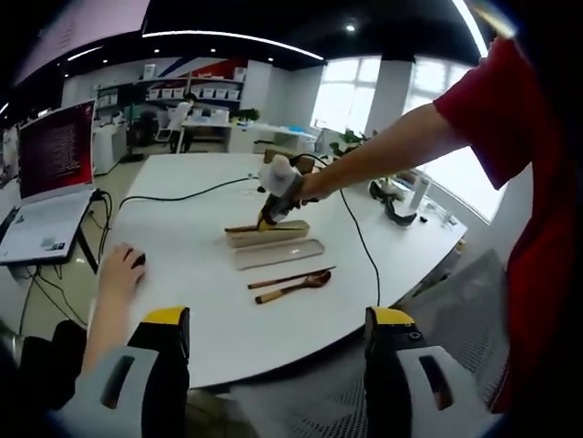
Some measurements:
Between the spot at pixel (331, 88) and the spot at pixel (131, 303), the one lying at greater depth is the spot at pixel (331, 88).
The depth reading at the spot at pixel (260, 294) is 355 mm.
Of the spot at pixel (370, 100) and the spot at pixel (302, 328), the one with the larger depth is the spot at pixel (370, 100).
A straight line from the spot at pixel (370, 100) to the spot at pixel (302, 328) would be 3818 mm long.
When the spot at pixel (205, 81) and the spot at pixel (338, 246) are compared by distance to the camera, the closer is the spot at pixel (338, 246).
